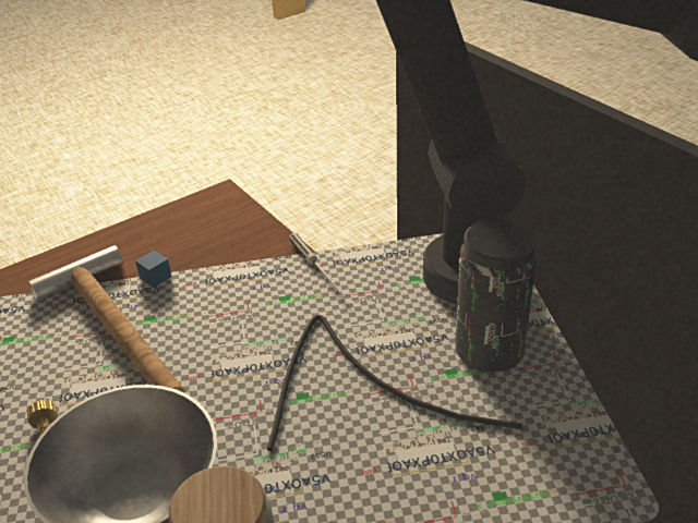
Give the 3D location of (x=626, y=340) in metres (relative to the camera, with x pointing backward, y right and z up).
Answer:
(-1.091, 0.376, -0.107)

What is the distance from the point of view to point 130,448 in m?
0.782

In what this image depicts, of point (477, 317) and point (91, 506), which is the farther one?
point (477, 317)

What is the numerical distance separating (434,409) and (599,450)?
161mm

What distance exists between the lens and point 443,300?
94.3 cm

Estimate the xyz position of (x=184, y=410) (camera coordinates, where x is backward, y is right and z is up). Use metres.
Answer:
(-0.774, -0.158, -0.143)

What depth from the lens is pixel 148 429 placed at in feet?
2.581

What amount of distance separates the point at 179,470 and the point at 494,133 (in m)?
0.463

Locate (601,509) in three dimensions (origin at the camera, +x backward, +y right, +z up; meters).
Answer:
(-0.714, 0.224, -0.220)

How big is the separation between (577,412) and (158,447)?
0.413m

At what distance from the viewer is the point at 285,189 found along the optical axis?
2.508 metres

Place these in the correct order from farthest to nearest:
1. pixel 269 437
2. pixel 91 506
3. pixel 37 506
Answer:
pixel 269 437 > pixel 91 506 > pixel 37 506

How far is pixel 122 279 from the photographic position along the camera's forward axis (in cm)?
99.8

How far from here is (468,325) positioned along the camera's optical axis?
818 mm

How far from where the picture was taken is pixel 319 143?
8.931 feet

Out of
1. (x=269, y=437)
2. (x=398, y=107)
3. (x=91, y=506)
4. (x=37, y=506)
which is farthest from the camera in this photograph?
(x=398, y=107)

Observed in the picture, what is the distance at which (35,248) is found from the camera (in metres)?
2.315

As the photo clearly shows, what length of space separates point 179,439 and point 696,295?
621 millimetres

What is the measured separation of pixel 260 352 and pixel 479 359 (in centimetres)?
23.9

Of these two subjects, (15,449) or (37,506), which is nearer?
(37,506)

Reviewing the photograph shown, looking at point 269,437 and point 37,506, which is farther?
point 269,437

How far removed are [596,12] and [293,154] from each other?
193.6cm

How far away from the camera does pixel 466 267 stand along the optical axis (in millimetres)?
781
